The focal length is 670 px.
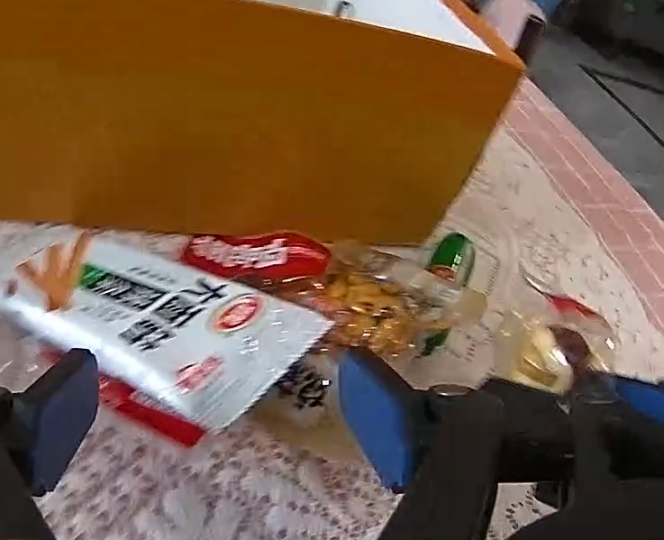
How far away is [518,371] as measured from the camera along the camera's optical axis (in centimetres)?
22.6

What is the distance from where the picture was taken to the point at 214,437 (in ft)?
0.778

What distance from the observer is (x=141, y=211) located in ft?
0.934

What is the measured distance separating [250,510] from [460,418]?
145 mm

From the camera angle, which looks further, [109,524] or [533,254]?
[533,254]

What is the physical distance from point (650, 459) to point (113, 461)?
177 millimetres

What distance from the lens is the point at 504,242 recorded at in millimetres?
409

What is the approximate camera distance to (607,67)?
2.512 m

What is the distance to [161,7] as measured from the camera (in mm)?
216

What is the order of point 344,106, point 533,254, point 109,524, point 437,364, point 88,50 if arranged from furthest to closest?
1. point 533,254
2. point 437,364
3. point 344,106
4. point 88,50
5. point 109,524

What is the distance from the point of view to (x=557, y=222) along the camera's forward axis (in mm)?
456

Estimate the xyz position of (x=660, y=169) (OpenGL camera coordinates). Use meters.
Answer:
(1.030, 0.280, -1.896)

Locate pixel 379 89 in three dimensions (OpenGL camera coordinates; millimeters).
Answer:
(21, 75, -277)

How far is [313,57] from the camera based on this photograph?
25.3 centimetres

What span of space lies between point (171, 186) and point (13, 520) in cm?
22.6

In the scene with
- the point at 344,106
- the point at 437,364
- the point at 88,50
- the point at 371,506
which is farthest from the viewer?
the point at 437,364

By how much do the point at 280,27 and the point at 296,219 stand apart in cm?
10.4

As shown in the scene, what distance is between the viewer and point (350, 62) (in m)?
0.261

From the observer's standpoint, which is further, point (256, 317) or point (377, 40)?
point (377, 40)

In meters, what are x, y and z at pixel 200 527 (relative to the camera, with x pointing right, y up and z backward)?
(-0.041, -0.087, -0.210)

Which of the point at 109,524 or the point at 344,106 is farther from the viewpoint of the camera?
the point at 344,106

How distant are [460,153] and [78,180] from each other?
0.179m

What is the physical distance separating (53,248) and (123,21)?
0.091 m
